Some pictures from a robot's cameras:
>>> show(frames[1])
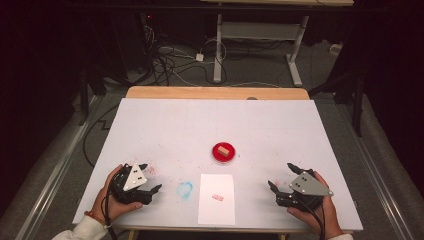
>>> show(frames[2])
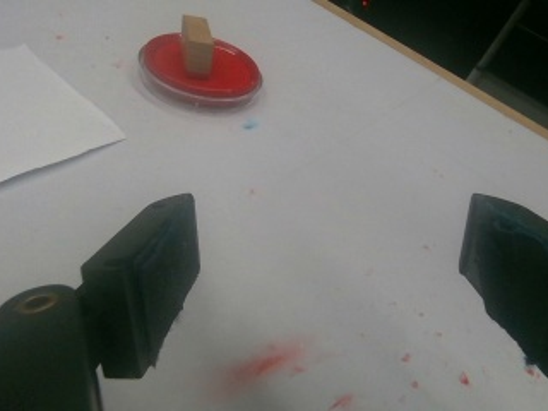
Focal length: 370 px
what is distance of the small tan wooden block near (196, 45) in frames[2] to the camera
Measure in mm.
223 mm
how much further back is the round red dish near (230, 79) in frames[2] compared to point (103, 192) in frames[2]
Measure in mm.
70 mm
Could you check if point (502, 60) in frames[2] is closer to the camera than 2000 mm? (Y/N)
Y
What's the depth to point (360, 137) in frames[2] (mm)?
267 mm
